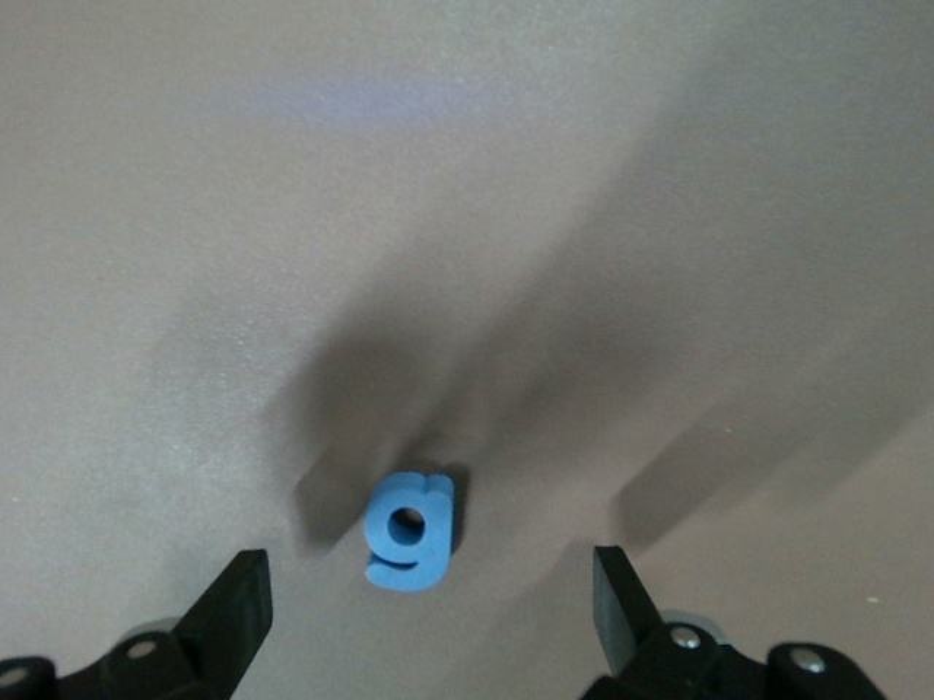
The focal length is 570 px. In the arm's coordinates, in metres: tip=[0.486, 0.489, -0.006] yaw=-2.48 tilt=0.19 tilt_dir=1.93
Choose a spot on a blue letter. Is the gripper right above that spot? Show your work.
Blue letter: pixel (410, 514)
Where the gripper would land: (433, 557)
Gap right in the image ≈ -0.006 m
Gap up in the image ≈ 0.016 m
Image right, in the arm's axes = (cos(yaw), sin(yaw)) = (cos(-2.48), sin(-2.48)) = (-0.789, -0.614)
Image up, in the arm's axes = (-sin(yaw), cos(yaw)) = (0.614, -0.789)
Move = gap right · image right + gap up · image up = -0.006 · (-0.789, -0.614) + 0.016 · (0.614, -0.789) = (0.015, -0.009) m
New position = tip + move = (0.486, 0.489) + (0.015, -0.009) = (0.501, 0.480) m
Distance to move = √(0.015² + (-0.009)²) = 0.017 m
Lined up (within 0.02 m)? 0.017 < 0.02, so yes
